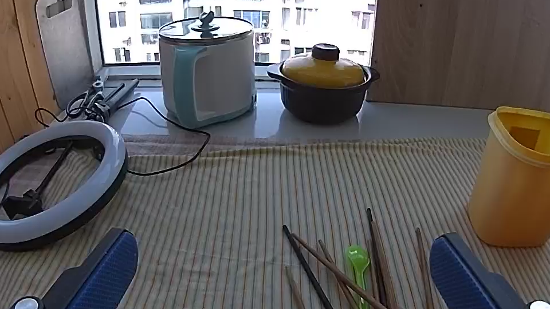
Of the striped cloth and the green plastic spoon, the one nearer the lens is the green plastic spoon.
The range from the camera to the yellow-lidded pot is 22.5 inches.
The span of the white-teal cooker from edge to edge is 6.3 inches.
The z-distance from the camera to the yellow tub is 11.7 inches.
